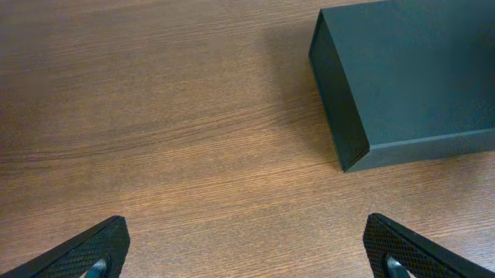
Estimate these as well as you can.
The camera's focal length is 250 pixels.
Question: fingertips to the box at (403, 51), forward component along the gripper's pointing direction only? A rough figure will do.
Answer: 21 centimetres

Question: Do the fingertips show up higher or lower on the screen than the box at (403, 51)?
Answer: Lower

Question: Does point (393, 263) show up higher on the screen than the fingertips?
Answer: No

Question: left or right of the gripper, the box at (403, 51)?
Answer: Right

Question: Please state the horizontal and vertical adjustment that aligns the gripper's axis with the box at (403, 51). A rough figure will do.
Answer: Right: 17 centimetres, up: 4 centimetres

